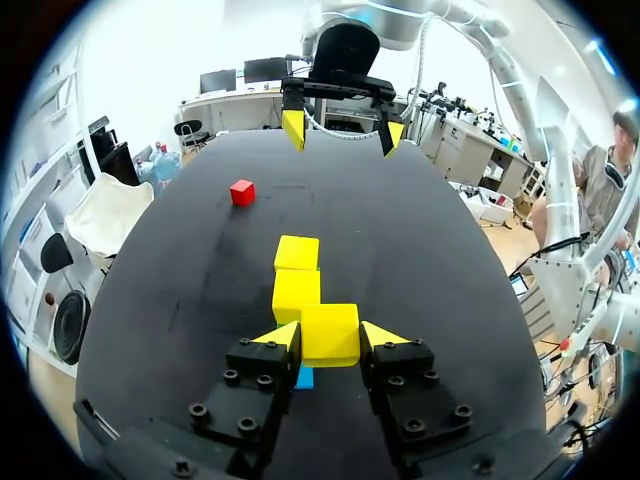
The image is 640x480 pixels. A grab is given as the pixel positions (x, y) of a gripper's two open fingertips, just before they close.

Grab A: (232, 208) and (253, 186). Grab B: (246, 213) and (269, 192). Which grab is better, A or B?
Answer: A

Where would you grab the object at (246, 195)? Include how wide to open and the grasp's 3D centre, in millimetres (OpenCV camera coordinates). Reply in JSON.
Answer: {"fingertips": [[228, 195], [257, 201]], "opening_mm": 60, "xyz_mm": [-147, -78, 329]}

